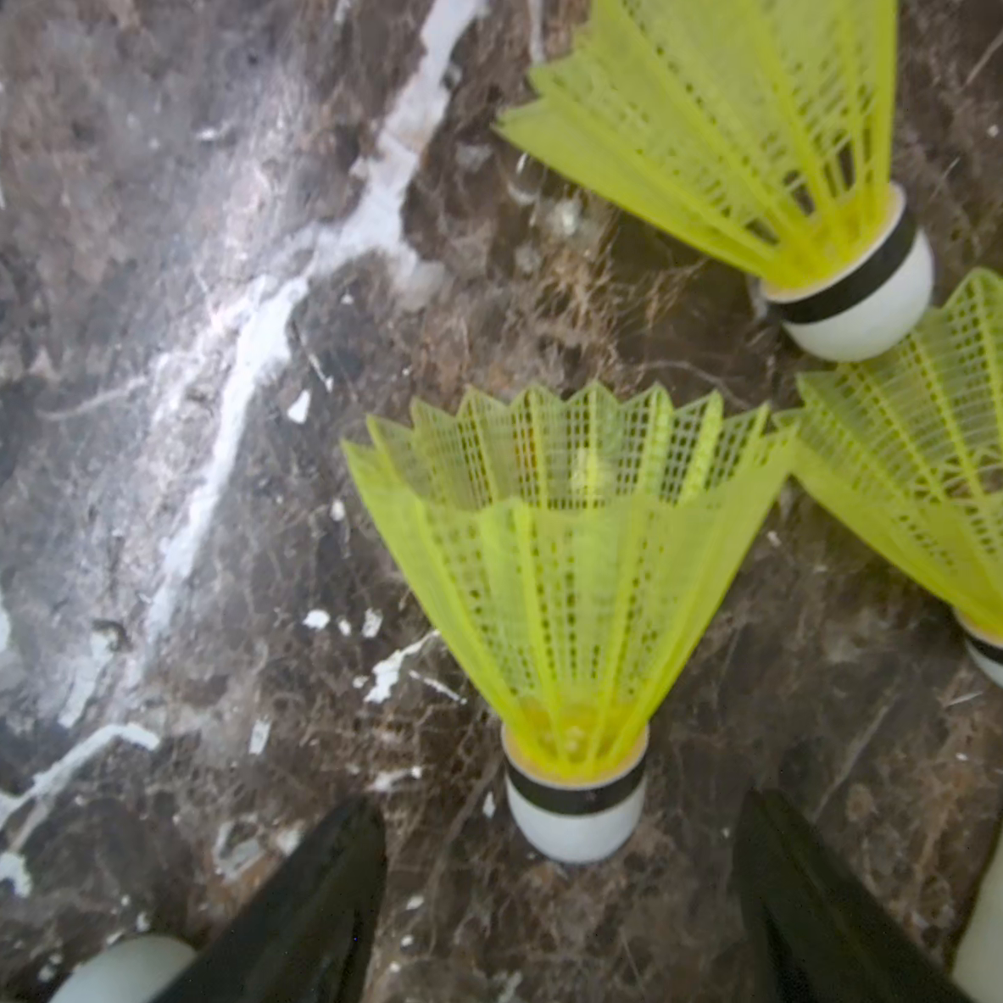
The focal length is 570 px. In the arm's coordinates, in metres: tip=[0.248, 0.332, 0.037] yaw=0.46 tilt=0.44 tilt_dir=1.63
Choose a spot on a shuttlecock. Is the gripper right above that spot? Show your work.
Shuttlecock: pixel (713, 108)
Going straight down, the gripper lands at: (542, 747)
Error right in the picture ≈ 0.016 m
Error up in the picture ≈ 0.100 m
Picture right, in the arm's axes = (cos(yaw), sin(yaw)) = (cos(0.46), sin(0.46)) = (0.896, 0.444)
Picture up, in the arm's axes = (-sin(yaw), cos(yaw)) = (-0.444, 0.896)
Move = error right × picture right + error up × picture up = 0.016 × (0.896, 0.444) + 0.100 × (-0.444, 0.896) = (-0.030, 0.097) m
Target = tip + move = (0.248, 0.332) + (-0.030, 0.097) = (0.218, 0.429) m
Length of the move = √((-0.030)² + 0.097²) = 0.102 m
Lined up (within 0.02 m)? 0.102 ≥ 0.02, so no
